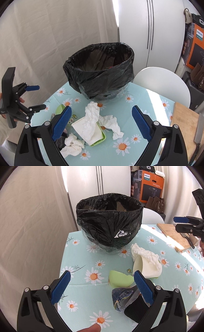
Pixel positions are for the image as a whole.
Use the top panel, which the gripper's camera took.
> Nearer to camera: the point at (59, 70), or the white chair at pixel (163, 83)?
the white chair at pixel (163, 83)
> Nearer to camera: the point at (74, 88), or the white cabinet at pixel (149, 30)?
the point at (74, 88)
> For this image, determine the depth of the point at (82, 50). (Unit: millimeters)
348mm
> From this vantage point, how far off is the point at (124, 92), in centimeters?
35.8cm
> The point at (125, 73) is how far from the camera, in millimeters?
224mm
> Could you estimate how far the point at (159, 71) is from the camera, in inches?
14.3in
